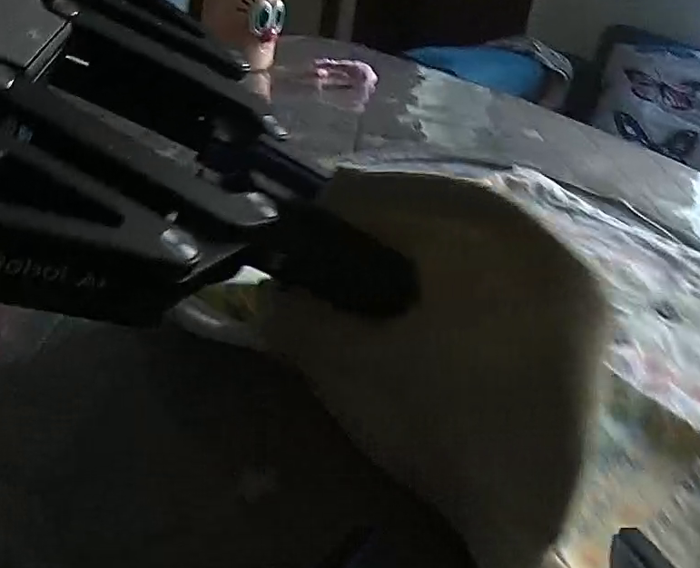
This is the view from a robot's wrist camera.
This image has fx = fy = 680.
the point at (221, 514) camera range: 19.8 centimetres
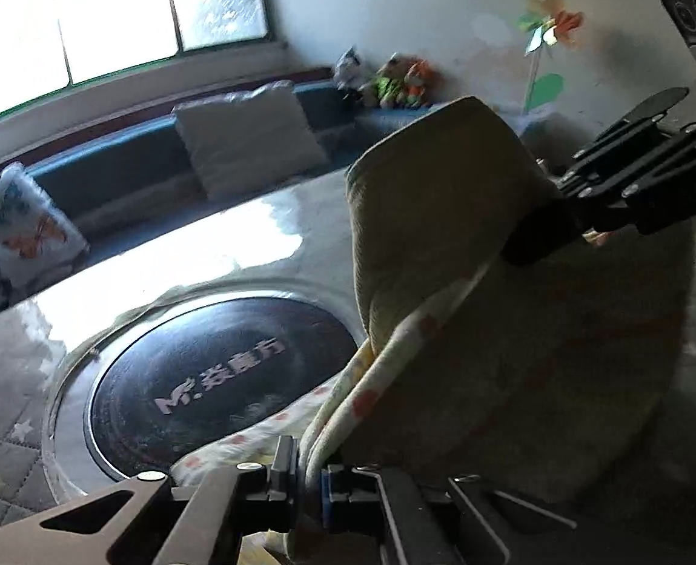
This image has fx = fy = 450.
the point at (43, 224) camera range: 136.4 centimetres
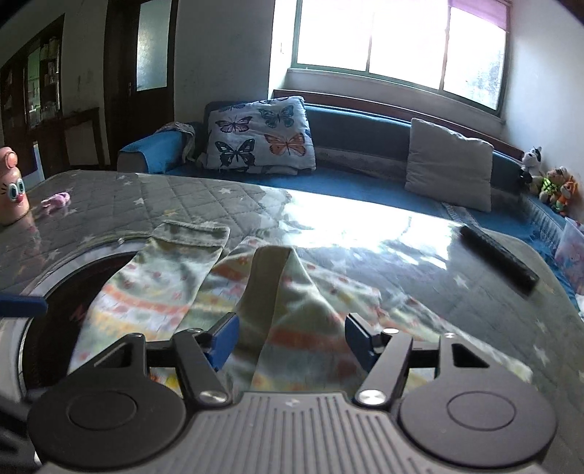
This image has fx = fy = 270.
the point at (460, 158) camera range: 136.2 centimetres
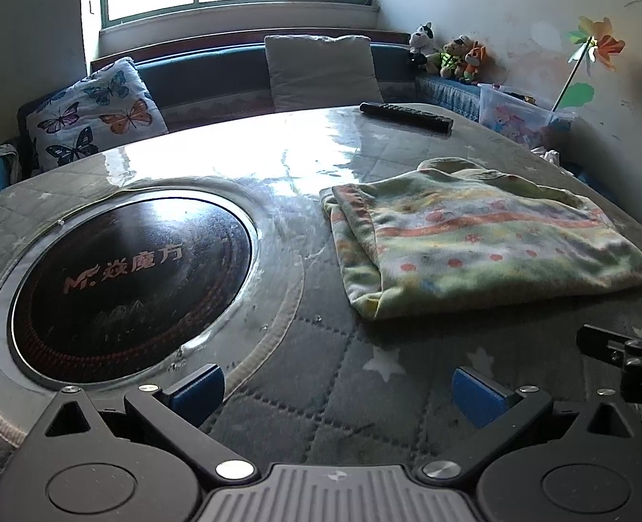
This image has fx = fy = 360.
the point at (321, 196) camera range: 34.1 centimetres
